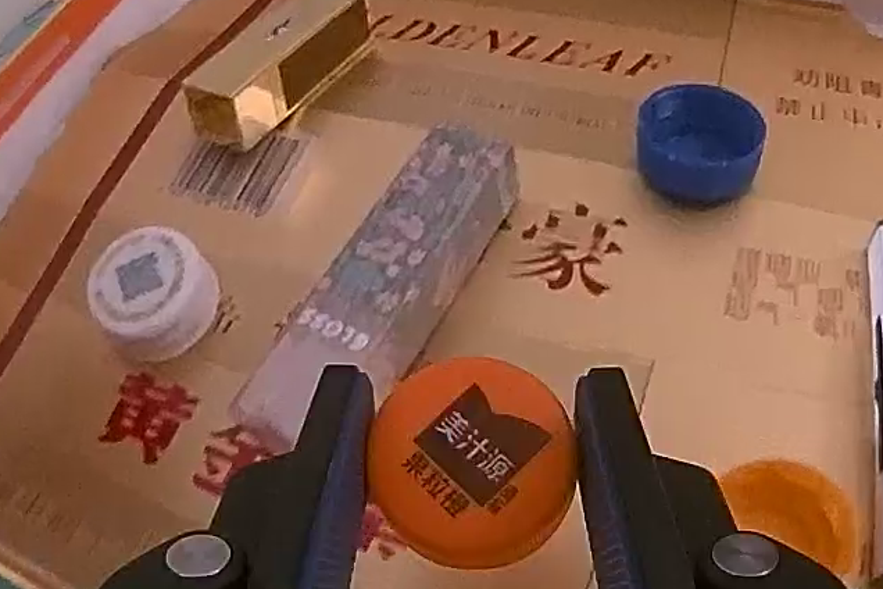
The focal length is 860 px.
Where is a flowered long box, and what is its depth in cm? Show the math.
Location: (386, 266)
Edges: (333, 258), (434, 332)
Size in pixels = sqrt((434 - 333)^2 + (332 - 258)^2) = 125 px
True size ≈ 2.5 cm
Depth = focal length * true size / size in pixels = 860 * 2.5 / 125 = 17.2 cm
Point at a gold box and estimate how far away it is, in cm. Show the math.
Location: (276, 70)
Edges: (247, 23), (313, 99)
Size in pixels = sqrt((313 - 247)^2 + (99 - 23)^2) = 101 px
True size ≈ 2.7 cm
Depth = focal length * true size / size in pixels = 860 * 2.7 / 101 = 23.0 cm
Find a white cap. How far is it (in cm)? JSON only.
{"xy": [153, 284], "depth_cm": 17.9}
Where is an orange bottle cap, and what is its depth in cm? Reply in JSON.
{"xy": [472, 461], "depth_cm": 11.3}
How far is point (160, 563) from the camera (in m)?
0.075
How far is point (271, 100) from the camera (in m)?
0.214
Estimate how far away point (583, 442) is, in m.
0.111
